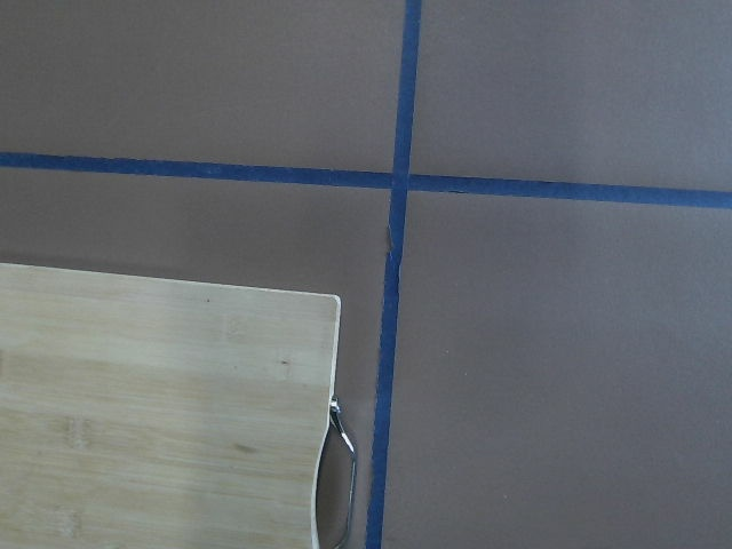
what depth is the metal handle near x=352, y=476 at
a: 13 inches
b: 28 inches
a
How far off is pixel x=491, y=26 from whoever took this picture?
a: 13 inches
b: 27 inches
a
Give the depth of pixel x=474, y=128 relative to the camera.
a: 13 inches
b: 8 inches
a
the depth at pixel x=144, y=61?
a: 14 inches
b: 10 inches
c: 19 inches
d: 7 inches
a
